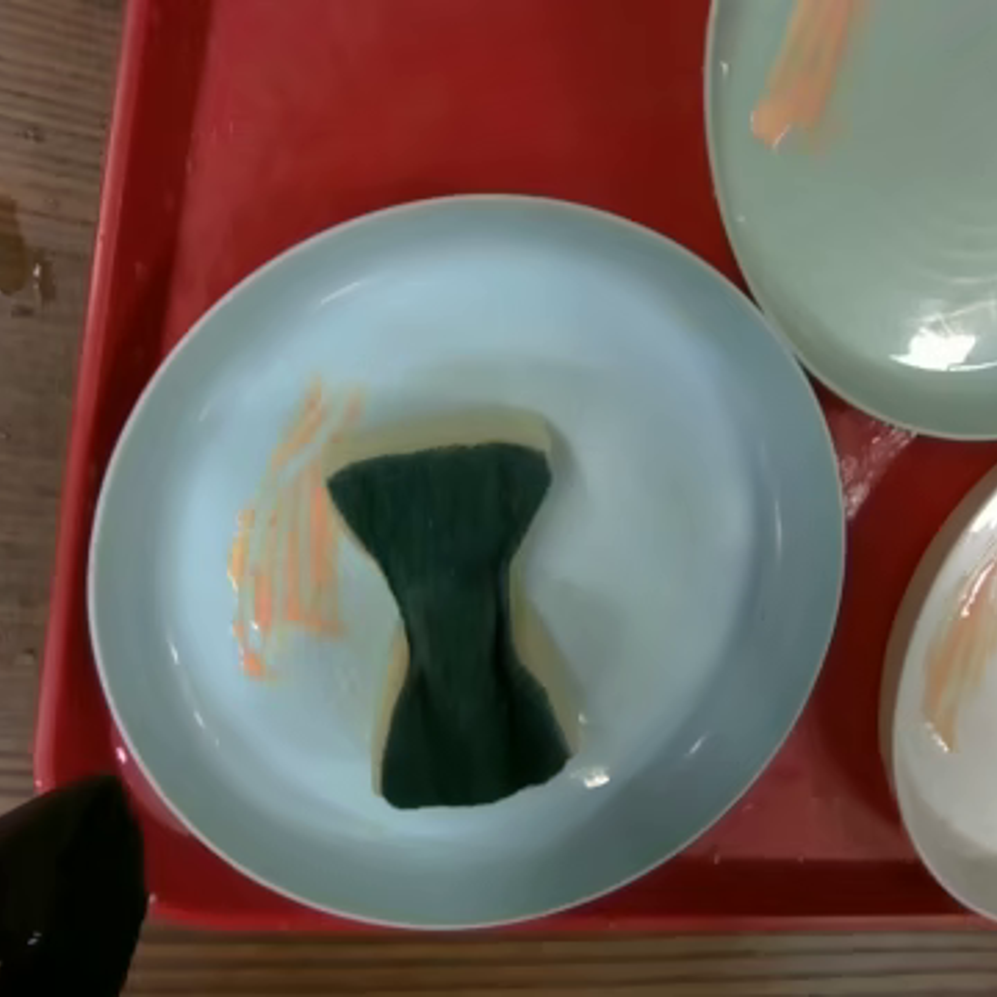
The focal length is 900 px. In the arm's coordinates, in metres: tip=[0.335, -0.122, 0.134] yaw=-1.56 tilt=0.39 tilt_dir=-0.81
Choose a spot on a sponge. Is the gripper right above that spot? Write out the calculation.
Sponge: pixel (436, 486)
Where the gripper would land: (436, 557)
Gap right in the image ~ 0.001 m
Gap up in the image ~ 0.016 m
Image right, in the arm's axes = (cos(yaw), sin(yaw)) = (cos(-1.56), sin(-1.56)) = (0.011, -1.000)
Image up, in the arm's axes = (-sin(yaw), cos(yaw)) = (1.000, 0.011)
Move = gap right * image right + gap up * image up = 0.001 * (0.011, -1.000) + 0.016 * (1.000, 0.011) = (0.016, -0.001) m
Target = tip + move = (0.335, -0.122) + (0.016, -0.001) = (0.351, -0.123) m
Length of the move = sqrt(0.016**2 + (-0.001)**2) = 0.016 m
Lined up (within 0.02 m)? 0.016 < 0.02, so yes
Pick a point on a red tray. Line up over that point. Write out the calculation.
Red tray: pixel (314, 112)
Where the gripper would land: (436, 557)
Gap right in the image ~ -0.022 m
Gap up in the image ~ 0.099 m
Image right, in the arm's axes = (cos(yaw), sin(yaw)) = (cos(-1.56), sin(-1.56)) = (0.011, -1.000)
Image up, in the arm's axes = (-sin(yaw), cos(yaw)) = (1.000, 0.011)
Move = gap right * image right + gap up * image up = -0.022 * (0.011, -1.000) + 0.099 * (1.000, 0.011) = (0.099, 0.023) m
Target = tip + move = (0.335, -0.122) + (0.099, 0.023) = (0.434, -0.099) m
Length of the move = sqrt(0.099**2 + 0.023**2) = 0.102 m
Lined up already (within 0.02 m)? 0.102 >= 0.02, so no
